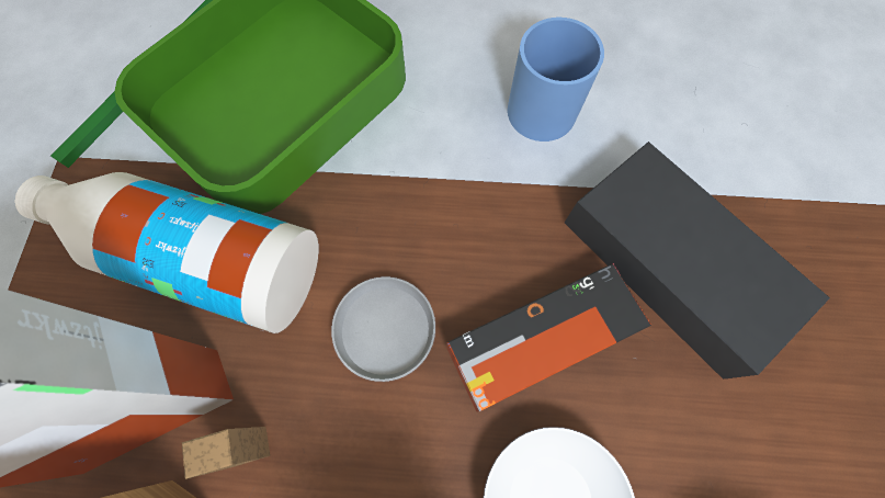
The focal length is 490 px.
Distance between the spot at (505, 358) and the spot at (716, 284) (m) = 0.13
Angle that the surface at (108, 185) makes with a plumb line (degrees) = 62
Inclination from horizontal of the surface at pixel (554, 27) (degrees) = 90
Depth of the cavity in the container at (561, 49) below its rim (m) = 0.06
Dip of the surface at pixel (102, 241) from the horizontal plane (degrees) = 31
